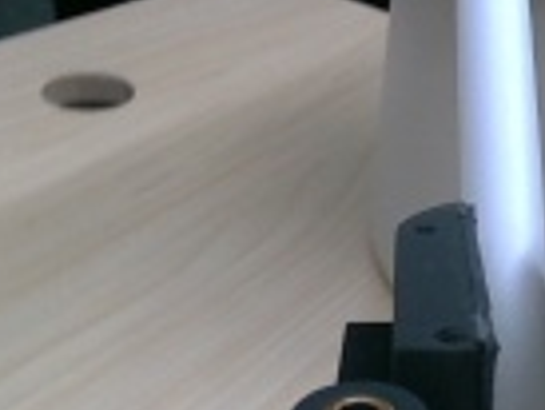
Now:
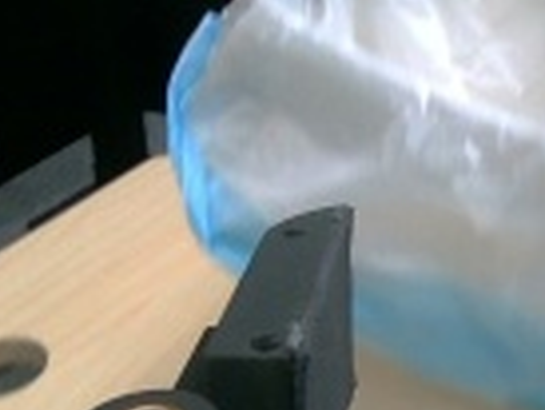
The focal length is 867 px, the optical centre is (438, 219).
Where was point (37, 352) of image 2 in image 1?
[124, 87]
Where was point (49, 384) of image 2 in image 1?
[136, 109]
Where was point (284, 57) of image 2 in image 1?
out of view
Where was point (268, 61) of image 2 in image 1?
out of view
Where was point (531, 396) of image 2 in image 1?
out of view
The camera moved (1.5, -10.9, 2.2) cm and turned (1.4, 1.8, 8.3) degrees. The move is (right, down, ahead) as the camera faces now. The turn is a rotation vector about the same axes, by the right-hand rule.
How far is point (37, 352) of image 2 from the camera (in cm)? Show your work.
In image 1: (124, 87)
Lens distortion: small
Without the rotation = (124, 87) rotated by (-1.4, -1.8, -8.3) degrees = (79, 156)
Disparity in y = 156 − 352 = -196 px
Pixels from centre = 156 − 219 = -63 px
Depth = (focal length × move down − pixels from centre × move ahead) / disparity = (867 × (-10.9) − (-63) × 2.2) / (-196) = (-9450.3 − (-138.6)) / (-196) = -9311.7 / (-196) = 47.5 cm
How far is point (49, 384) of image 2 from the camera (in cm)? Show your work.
In image 1: (136, 109)
Lens distortion: small
Without the rotation = (136, 109) rotated by (-1.4, -1.8, -8.3) degrees = (95, 176)
Disparity in y = 176 − 384 = -208 px
Pixels from centre = 176 − 219 = -43 px
Depth = (focal length × move down − pixels from centre × move ahead) / disparity = (867 × (-10.9) − (-43) × 2.2) / (-208) = (-9450.3 − (-94.6)) / (-208) = -9355.7 / (-208) = 45.0 cm
